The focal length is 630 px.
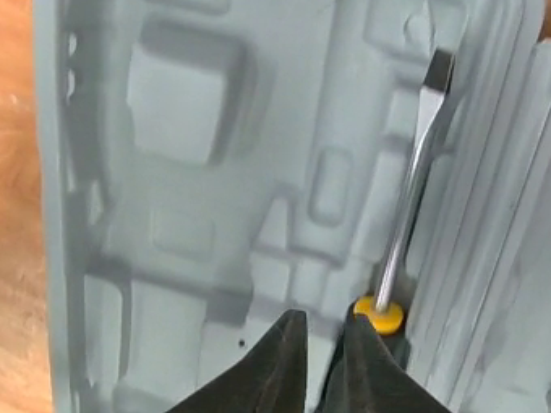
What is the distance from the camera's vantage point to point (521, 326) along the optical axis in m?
0.181

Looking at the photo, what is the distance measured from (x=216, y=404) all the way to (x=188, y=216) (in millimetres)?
113

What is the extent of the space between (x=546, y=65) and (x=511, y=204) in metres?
0.035

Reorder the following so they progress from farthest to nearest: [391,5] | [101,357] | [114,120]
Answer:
[101,357] > [114,120] > [391,5]

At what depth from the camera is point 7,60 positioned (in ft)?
0.679

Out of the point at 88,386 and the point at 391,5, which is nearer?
the point at 391,5

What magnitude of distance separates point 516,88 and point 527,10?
1.7 centimetres

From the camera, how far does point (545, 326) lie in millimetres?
178

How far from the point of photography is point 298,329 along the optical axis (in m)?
0.135

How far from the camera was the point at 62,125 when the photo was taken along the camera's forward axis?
0.595ft

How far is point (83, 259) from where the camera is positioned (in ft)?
0.680

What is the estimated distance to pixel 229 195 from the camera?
19.3 cm

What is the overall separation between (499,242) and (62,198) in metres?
0.124

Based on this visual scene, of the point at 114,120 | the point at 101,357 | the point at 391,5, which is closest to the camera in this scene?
the point at 391,5

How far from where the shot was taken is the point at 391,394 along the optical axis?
0.301 feet

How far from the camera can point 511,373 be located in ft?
0.609

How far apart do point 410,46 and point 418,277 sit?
2.46 inches

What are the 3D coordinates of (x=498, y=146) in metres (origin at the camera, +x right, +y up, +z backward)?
(0.054, 0.015, -0.150)

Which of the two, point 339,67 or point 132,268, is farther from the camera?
point 132,268

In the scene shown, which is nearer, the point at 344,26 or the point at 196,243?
the point at 344,26

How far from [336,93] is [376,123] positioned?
14mm

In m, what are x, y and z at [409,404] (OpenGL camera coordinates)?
(0.019, -0.028, -0.088)

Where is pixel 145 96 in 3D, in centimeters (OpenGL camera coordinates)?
(-3.4, 2.9, -17.5)
